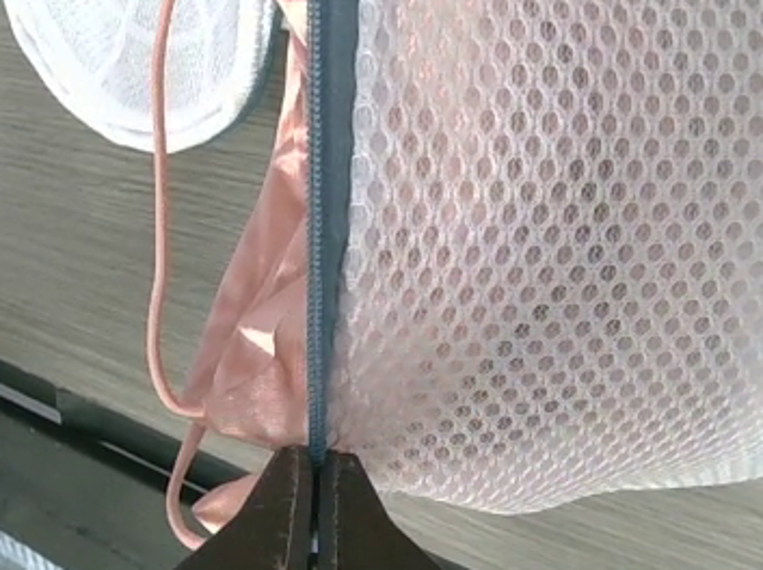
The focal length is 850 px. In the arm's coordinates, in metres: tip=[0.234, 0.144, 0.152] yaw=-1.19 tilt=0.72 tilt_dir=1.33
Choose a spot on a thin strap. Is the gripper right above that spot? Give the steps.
Thin strap: pixel (167, 16)
Spot straight below the gripper: (598, 242)
Offset right in the picture ≈ -0.150 m
Offset up in the picture ≈ 0.055 m
Picture right, in the arm's axes = (cos(yaw), sin(yaw)) = (cos(-1.19), sin(-1.19)) = (0.372, -0.928)
Picture up, in the arm's axes = (-sin(yaw), cos(yaw)) = (0.928, 0.372)
Move = offset right × picture right + offset up × picture up = -0.150 × (0.372, -0.928) + 0.055 × (0.928, 0.372) = (-0.005, 0.160) m
Goal = tip + move = (0.234, 0.144) + (-0.005, 0.160) = (0.229, 0.304) m
Length of the move = √((-0.005)² + 0.160²) = 0.160 m
Lined up (within 0.02 m)? 0.160 ≥ 0.02, so no
